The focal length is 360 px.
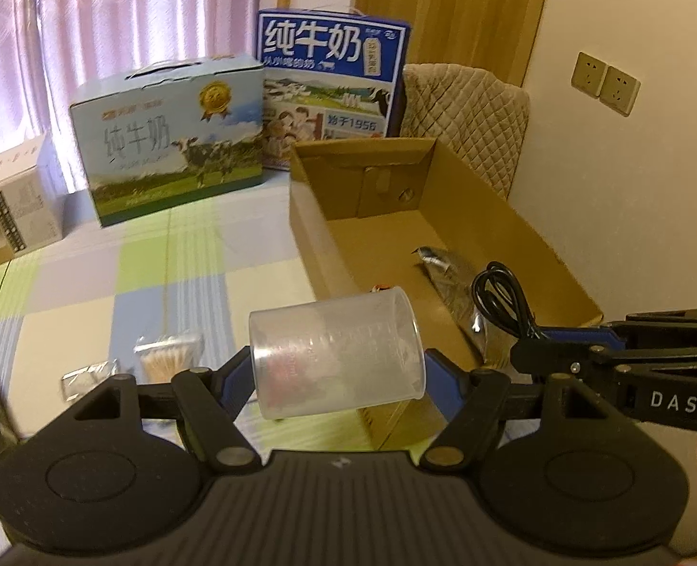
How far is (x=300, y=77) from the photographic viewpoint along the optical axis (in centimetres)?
47.1

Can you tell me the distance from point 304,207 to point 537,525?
1.203 ft

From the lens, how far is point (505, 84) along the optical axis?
0.683 m

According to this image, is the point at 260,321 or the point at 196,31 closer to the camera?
the point at 260,321

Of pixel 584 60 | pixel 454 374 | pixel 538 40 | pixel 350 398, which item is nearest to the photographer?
pixel 454 374

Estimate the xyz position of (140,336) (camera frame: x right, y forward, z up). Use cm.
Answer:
(-22.8, 34.1, -6.0)

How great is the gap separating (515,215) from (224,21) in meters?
1.229

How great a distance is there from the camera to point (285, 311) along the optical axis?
15.0cm

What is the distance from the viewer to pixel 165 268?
0.412m

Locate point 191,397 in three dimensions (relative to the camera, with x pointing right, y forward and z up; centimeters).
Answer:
(-4.0, 8.2, -3.0)

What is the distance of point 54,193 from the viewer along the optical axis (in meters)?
0.398

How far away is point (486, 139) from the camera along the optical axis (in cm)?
74.3

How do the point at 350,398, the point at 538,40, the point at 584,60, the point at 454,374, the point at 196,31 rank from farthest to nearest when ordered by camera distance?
the point at 196,31 > the point at 538,40 > the point at 584,60 > the point at 350,398 > the point at 454,374

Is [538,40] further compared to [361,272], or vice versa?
[538,40]

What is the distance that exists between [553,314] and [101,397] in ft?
1.233

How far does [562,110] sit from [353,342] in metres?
0.847

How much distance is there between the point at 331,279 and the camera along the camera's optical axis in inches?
12.32

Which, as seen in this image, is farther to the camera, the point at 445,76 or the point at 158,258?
the point at 445,76

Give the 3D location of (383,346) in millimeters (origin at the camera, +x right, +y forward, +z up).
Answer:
(14, 142, -26)

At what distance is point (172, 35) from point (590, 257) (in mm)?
1506

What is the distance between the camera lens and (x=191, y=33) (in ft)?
3.210

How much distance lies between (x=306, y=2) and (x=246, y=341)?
2.441ft

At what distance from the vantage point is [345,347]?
0.465 ft
